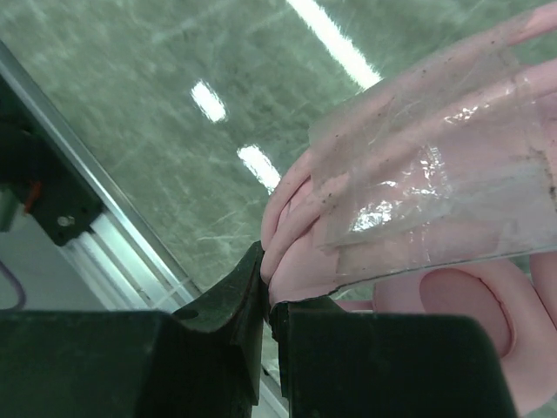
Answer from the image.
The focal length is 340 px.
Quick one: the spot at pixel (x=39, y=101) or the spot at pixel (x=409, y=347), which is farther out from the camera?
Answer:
the spot at pixel (x=39, y=101)
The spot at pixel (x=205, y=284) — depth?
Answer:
329mm
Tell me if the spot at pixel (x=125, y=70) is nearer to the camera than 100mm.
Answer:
no
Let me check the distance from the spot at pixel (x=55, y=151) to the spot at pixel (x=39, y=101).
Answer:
54mm
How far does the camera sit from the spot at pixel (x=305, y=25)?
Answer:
269mm
